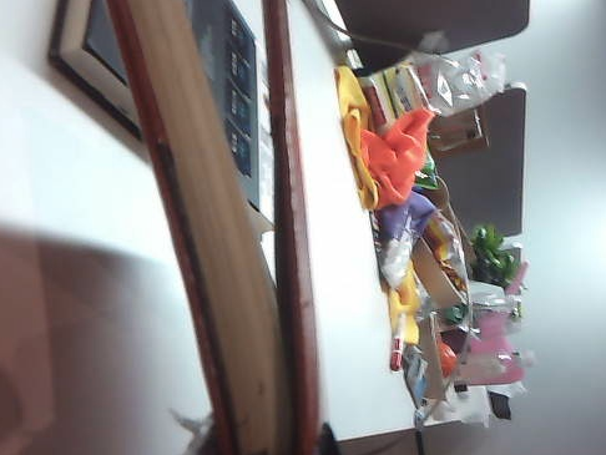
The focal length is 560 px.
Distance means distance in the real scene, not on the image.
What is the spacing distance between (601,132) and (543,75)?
2.330 feet

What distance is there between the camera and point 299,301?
0.098 metres

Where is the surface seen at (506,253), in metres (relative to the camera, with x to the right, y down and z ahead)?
(0.608, 0.078, 1.671)

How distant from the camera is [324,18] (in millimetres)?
933

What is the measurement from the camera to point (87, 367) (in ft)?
0.858

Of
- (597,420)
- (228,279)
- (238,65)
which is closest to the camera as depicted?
(228,279)

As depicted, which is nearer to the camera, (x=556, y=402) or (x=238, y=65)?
(x=238, y=65)

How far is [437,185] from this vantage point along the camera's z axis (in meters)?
1.129

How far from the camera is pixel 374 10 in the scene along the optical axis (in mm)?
989

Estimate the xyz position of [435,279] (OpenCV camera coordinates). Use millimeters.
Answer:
(255, 101, 1079)

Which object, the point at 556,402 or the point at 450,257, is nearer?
the point at 450,257

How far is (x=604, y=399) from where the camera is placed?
14.210 feet

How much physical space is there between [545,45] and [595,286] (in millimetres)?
2169

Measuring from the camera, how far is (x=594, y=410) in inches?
170.52

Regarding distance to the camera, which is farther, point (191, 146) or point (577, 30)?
point (577, 30)

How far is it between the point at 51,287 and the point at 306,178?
1.425ft

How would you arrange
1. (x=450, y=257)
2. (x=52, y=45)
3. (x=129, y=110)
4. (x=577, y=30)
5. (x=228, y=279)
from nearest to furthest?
(x=228, y=279) → (x=52, y=45) → (x=129, y=110) → (x=450, y=257) → (x=577, y=30)

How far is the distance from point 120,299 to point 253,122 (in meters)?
0.211

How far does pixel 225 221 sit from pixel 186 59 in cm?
2.6

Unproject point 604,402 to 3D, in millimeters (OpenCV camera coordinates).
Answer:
(2322, 1346, 4328)

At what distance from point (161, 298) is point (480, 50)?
96.2 cm

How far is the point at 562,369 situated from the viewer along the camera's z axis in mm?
4422

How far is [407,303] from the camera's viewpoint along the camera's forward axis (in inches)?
40.84
